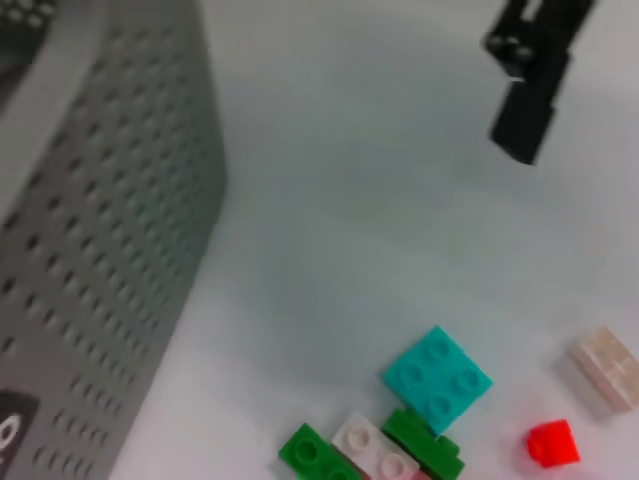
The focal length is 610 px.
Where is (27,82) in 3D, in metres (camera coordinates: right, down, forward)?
(-0.053, -0.030, 0.113)

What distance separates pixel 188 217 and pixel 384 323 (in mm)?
93

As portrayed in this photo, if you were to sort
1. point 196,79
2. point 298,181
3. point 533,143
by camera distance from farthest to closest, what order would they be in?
point 298,181 > point 196,79 > point 533,143

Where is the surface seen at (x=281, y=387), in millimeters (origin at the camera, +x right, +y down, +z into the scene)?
(-13, 57, 243)

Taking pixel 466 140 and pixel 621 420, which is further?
pixel 466 140

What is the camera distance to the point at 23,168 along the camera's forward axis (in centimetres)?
10.7

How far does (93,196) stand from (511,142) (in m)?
0.11

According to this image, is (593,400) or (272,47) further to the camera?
(272,47)

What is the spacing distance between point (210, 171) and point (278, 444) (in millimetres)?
109

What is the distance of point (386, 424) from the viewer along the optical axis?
226mm

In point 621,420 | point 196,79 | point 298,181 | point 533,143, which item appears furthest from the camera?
point 298,181

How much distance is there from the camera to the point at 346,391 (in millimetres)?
243

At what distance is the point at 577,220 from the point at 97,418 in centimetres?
21.4

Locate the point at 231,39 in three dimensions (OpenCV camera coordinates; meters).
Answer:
(-0.042, -0.104, 0.310)

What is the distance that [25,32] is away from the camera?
270 millimetres

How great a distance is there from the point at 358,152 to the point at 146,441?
0.15 metres

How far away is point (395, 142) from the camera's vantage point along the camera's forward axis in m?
0.29

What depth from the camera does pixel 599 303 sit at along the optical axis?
0.855 feet

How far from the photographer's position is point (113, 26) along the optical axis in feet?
0.44

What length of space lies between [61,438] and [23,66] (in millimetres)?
198

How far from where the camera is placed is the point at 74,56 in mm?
114

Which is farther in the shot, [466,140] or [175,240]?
[466,140]

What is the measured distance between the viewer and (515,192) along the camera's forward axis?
280 mm
